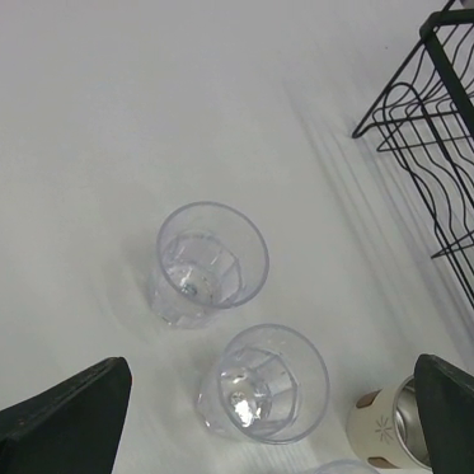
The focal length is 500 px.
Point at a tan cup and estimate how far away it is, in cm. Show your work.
Position in the image: (385, 435)
Endpoints: (376, 391), (392, 467)
Size in pixels = √((392 - 376)² + (467 - 391)²) = 78 px
Real size ≈ 6.2 cm
Depth = focal length · real size / size in pixels = 500 · 6.2 / 78 = 39.7 cm
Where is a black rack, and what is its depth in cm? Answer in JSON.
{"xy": [468, 115], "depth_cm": 42.1}
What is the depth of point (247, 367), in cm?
42.2
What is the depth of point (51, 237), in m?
0.405
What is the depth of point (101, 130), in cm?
45.3
